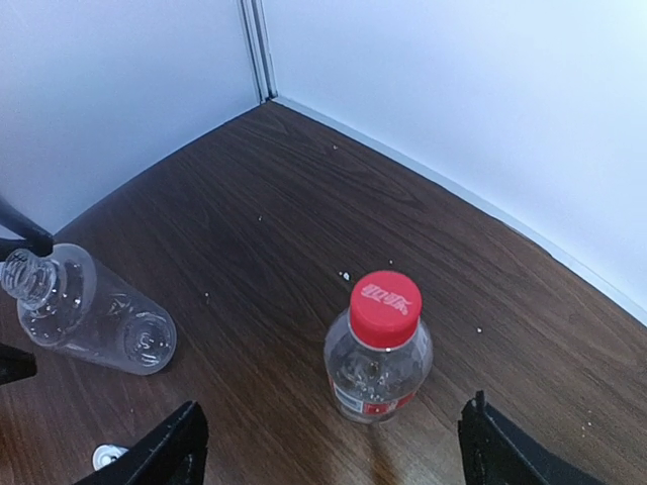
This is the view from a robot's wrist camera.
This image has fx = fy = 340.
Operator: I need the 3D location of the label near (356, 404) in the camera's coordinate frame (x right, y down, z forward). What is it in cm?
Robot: 1.6, 9.3, 18.0
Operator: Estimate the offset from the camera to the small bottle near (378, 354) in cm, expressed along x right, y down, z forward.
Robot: 2.3, 5.2, 15.0
